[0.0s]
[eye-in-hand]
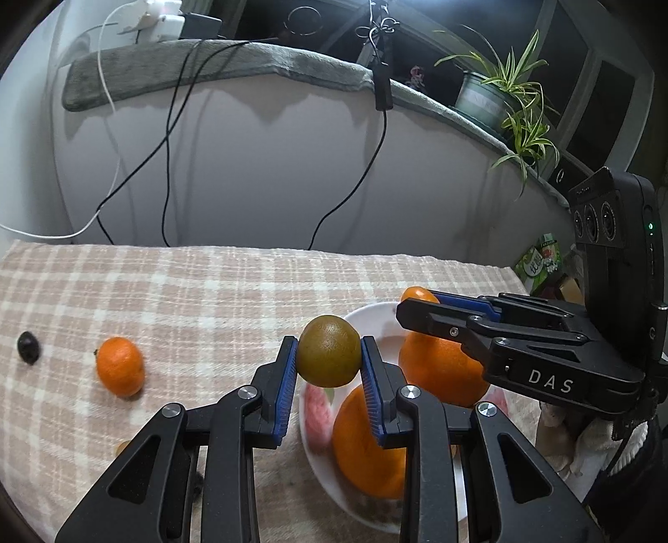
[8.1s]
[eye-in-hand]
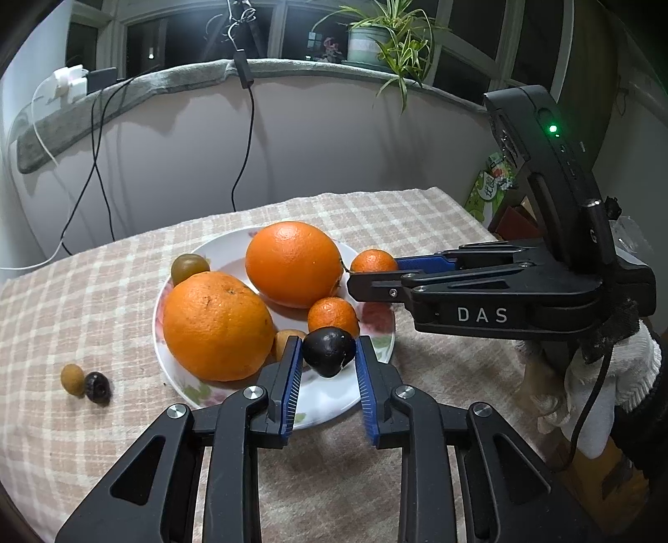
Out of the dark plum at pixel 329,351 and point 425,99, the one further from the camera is point 425,99.
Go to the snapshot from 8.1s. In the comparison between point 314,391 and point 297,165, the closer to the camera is point 314,391.
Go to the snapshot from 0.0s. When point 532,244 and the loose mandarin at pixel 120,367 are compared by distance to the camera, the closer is the loose mandarin at pixel 120,367.
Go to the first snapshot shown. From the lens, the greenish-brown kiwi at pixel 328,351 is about 10.3 centimeters away.
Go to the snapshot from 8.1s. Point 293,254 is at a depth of 17.1 centimeters.
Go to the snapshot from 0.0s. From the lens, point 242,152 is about 30.8 centimeters away.
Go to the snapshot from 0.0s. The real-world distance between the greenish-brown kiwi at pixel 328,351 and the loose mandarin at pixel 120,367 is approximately 12.3 centimeters.
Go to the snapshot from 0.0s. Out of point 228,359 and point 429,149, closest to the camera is point 228,359.
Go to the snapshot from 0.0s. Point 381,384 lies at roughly 8.3 centimeters from the camera.
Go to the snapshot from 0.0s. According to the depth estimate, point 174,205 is 33.5 centimeters from the camera.
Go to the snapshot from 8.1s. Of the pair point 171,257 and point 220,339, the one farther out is point 171,257.
